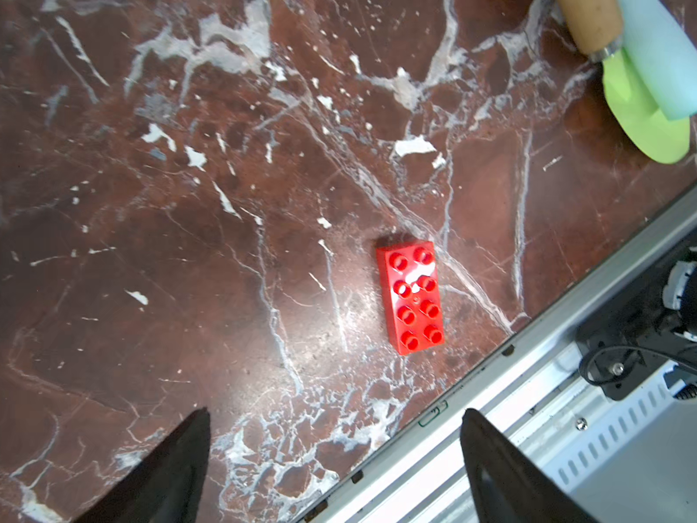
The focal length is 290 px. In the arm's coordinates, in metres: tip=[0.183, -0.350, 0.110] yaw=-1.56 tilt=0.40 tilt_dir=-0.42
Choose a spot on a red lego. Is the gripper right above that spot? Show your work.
Red lego: pixel (407, 262)
Going straight down, the gripper lands at: (304, 326)
Gap right in the image ~ 0.059 m
Gap up in the image ~ 0.040 m
Image right, in the arm's axes = (cos(yaw), sin(yaw)) = (cos(-1.56), sin(-1.56)) = (0.011, -1.000)
Image up, in the arm's axes = (-sin(yaw), cos(yaw)) = (1.000, 0.011)
Move = gap right * image right + gap up * image up = 0.059 * (0.011, -1.000) + 0.040 * (1.000, 0.011) = (0.041, -0.059) m
Goal = tip + move = (0.183, -0.350) + (0.041, -0.059) = (0.224, -0.409) m
Distance to move = sqrt(0.041**2 + (-0.059)**2) = 0.072 m
Lined up (within 0.02 m)? 0.072 >= 0.02, so no
